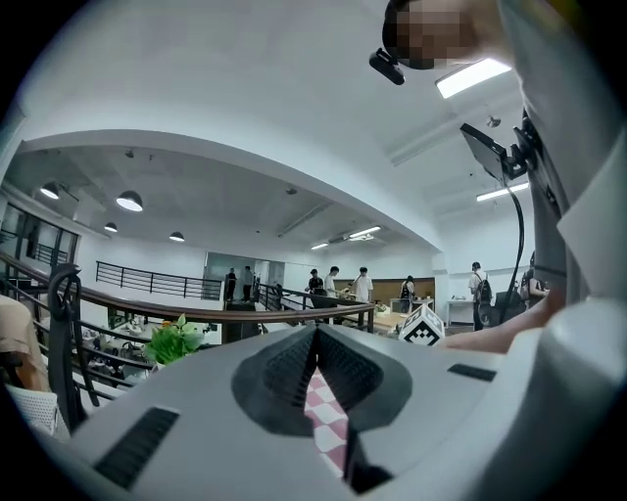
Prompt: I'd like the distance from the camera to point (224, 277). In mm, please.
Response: about 4977 mm

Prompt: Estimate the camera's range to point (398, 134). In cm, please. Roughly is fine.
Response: about 192 cm

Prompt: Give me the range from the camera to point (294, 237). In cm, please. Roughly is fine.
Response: about 606 cm

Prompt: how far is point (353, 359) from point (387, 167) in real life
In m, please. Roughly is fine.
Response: about 2.92 m

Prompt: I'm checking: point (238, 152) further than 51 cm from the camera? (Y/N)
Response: Y

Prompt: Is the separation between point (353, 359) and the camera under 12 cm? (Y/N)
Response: Y

